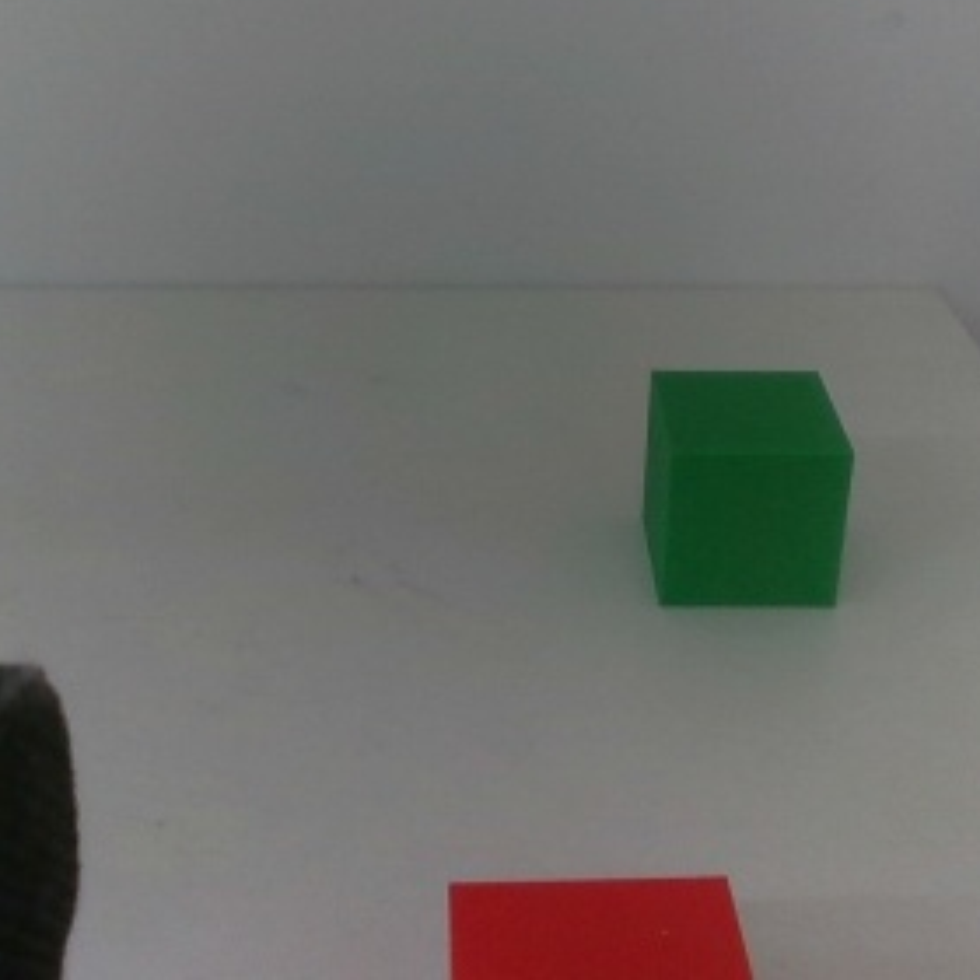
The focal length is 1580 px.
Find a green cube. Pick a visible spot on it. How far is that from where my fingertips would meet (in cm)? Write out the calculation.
Where the fingertips would meet: pixel (562, 769), depth ≈ 11.9 cm
Green cube: pixel (743, 488), depth ≈ 43.4 cm
Ahead = object depth - fingertip depth = 43.4 - 11.9 = 31.5 cm
Right of the fingertips ≈ 6.7 cm
Down from the fingertips ≈ 0.7 cm
Straight-line distance = sqrt(ahead^2 + right^2 + down^2) = sqrt(31.5^2 + 6.7^2 + 0.7^2) = 32.2 cm
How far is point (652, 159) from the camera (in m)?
0.65
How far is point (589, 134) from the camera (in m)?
0.64
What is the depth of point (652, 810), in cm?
37.7
